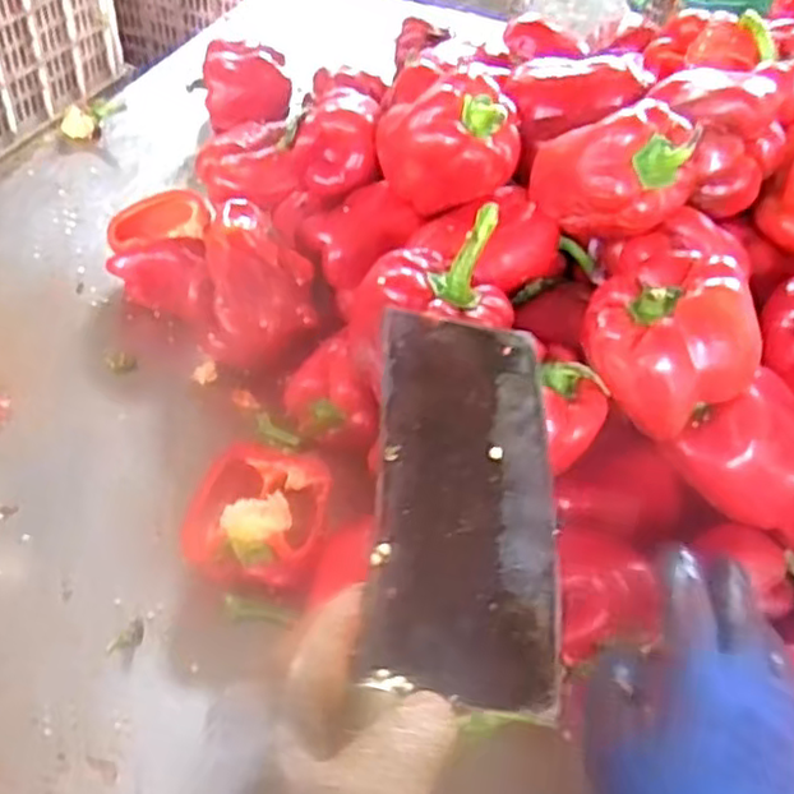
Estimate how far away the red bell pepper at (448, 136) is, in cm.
55.2
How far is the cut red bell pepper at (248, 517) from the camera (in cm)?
53.2
